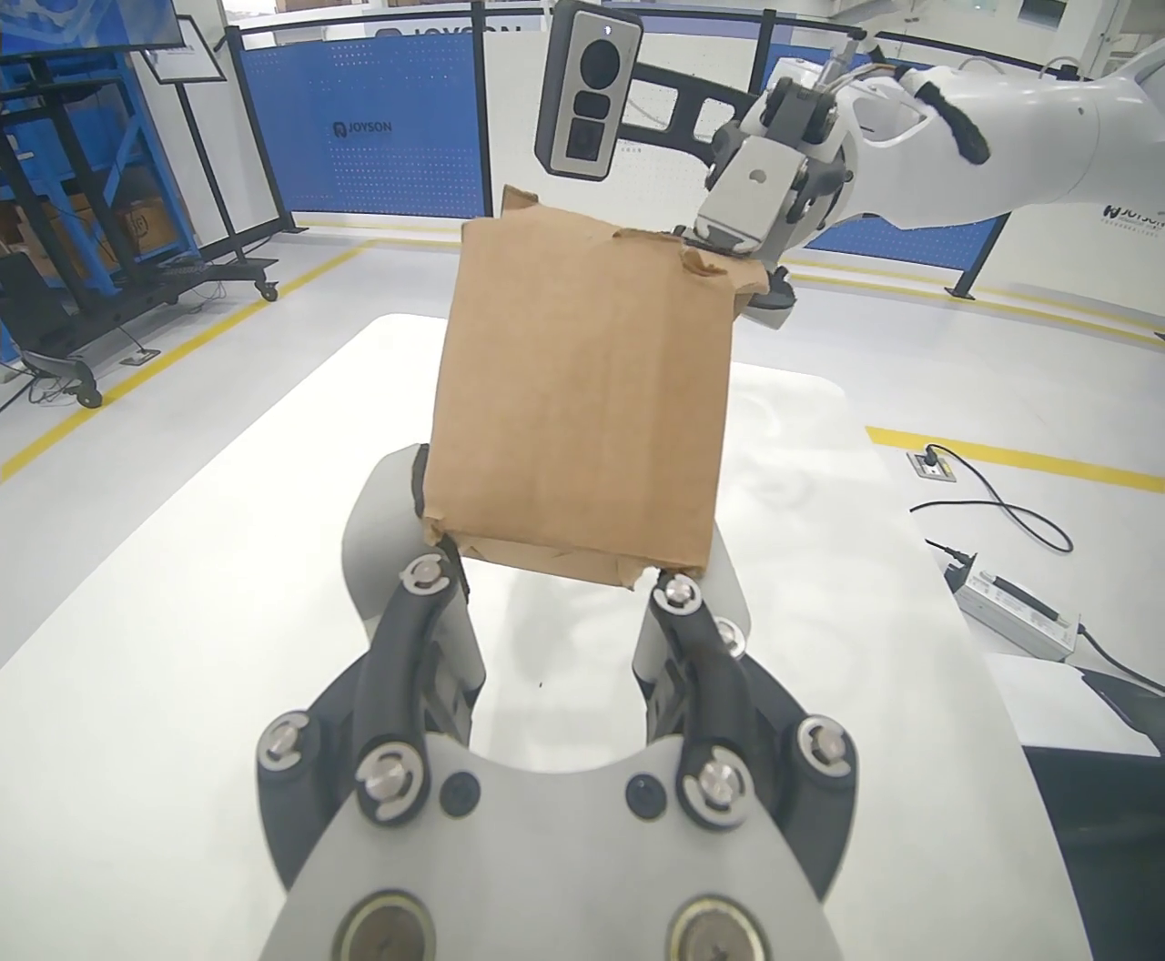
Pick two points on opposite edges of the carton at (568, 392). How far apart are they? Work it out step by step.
True size ≈ 6.4 cm
Endpoints: (440, 367), (725, 424)
Size in pixels = √((725 − 440)² + (424 − 367)²) = 291 px
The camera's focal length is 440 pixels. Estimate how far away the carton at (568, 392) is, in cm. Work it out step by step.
Depth = focal length × true size ÷ size in pixels = 440 × 6.4 ÷ 291 = 9.7 cm
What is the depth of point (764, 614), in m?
0.29
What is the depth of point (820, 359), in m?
1.85
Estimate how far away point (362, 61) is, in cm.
223.4
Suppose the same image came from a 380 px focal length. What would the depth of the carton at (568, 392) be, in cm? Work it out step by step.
Depth = focal length × true size ÷ size in pixels = 380 × 6.4 ÷ 291 = 8.4 cm
